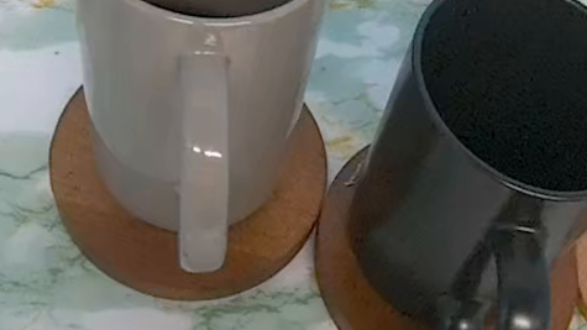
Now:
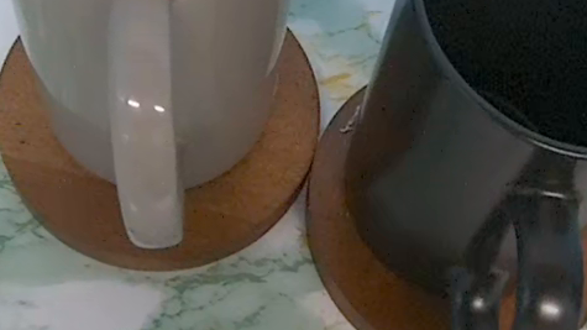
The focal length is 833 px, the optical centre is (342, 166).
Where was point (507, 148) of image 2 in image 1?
[488, 192]
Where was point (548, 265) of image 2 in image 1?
[521, 288]
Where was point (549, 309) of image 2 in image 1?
[521, 323]
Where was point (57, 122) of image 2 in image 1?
[107, 172]
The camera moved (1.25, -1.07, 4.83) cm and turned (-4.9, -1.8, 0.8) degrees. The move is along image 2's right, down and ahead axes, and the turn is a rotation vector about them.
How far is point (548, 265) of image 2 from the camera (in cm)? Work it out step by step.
In image 1: (521, 288)
Lens distortion: small, but non-square pixels can throw off triangulation
Depth by eye ≈ 19.6 cm
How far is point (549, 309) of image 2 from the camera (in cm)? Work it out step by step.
In image 1: (521, 323)
Lens distortion: small, but non-square pixels can throw off triangulation
Depth by eye ≈ 19.4 cm
